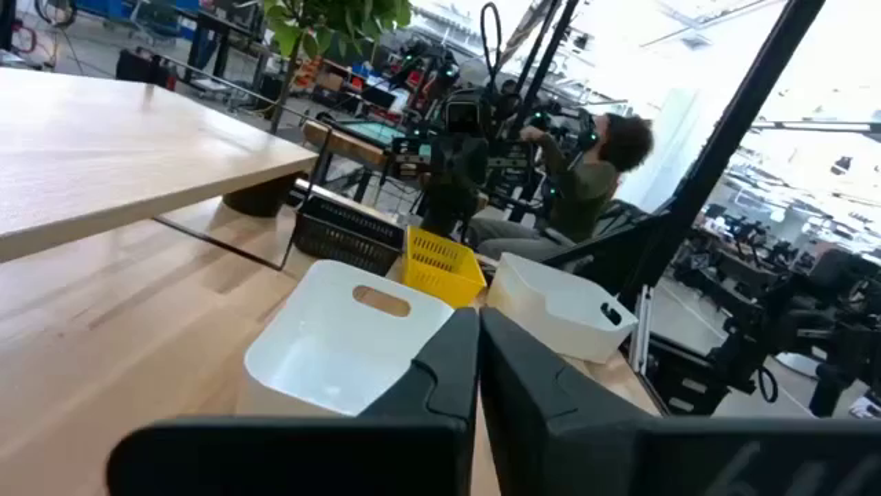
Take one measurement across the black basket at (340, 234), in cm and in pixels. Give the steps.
Real size ≈ 14.3 cm
Opposite edges: (298, 220), (400, 254)
Size in the image = sqrt((400 - 298)^2 + (254 - 220)^2) = 108 px
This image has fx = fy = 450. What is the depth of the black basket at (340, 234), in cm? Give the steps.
Distance from the camera = focal length * real size / size in the image = 450 * 14.3 / 108 = 59.6 cm
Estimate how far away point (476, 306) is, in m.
0.697
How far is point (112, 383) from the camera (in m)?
0.297
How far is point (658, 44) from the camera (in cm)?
381.0
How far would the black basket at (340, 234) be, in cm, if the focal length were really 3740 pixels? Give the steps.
Distance from the camera = focal length * real size / size in the image = 3740 * 14.3 / 108 = 495.2 cm
